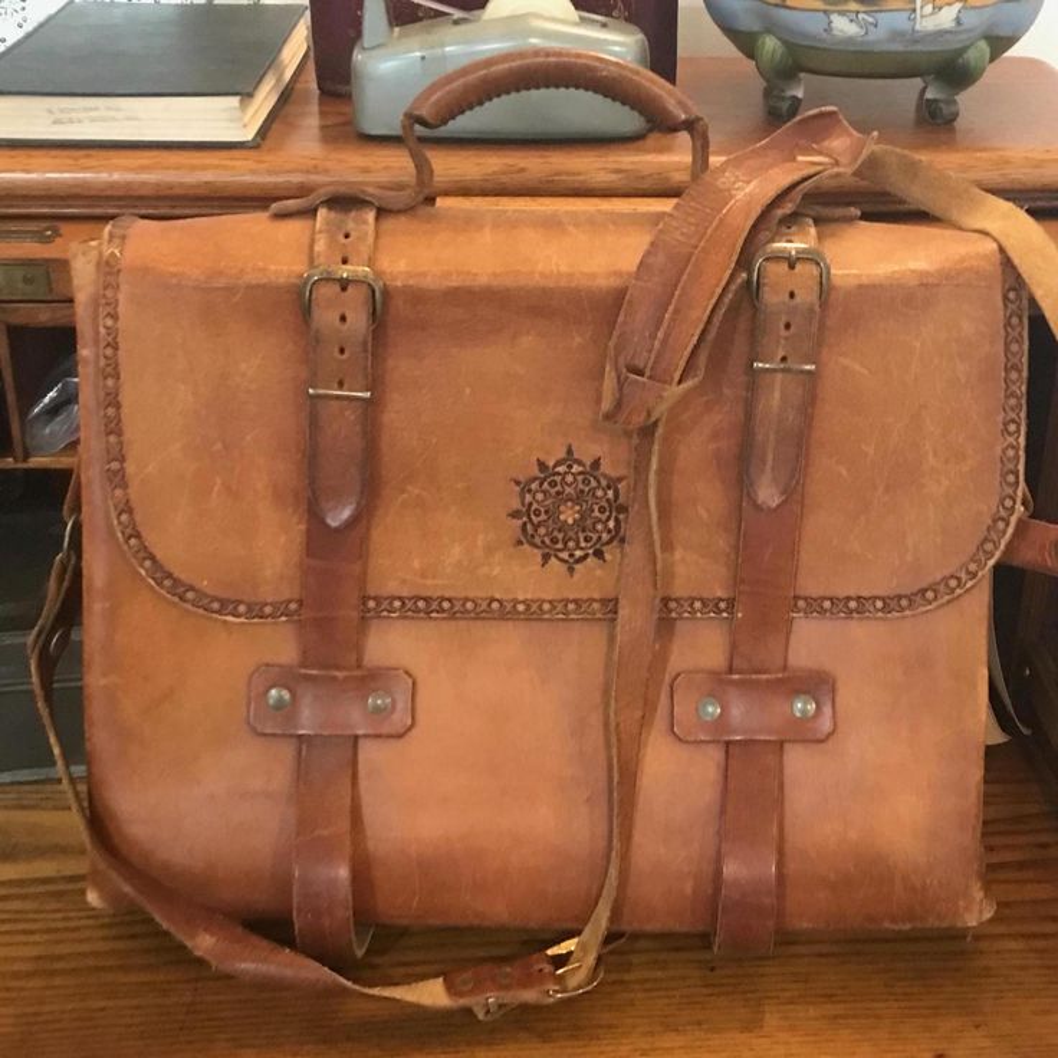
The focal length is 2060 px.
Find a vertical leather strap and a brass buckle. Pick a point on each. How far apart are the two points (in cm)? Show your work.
Vertical leather strap: pixel (334, 574), depth ≈ 91.9 cm
Brass buckle: pixel (347, 279), depth ≈ 89.1 cm
Offset in the image plane ≈ 12.8 cm
Depth offset = 91.9 − 89.1 = 2.8 cm
Total distance = √(offset in the image plane² + depth offset²) = √(12.8² + 2.8²) = 13.1 cm
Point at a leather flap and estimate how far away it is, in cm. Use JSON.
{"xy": [535, 416], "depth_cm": 91.5}
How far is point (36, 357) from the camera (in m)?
1.082
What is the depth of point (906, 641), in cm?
93.8
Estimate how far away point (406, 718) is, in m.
0.937
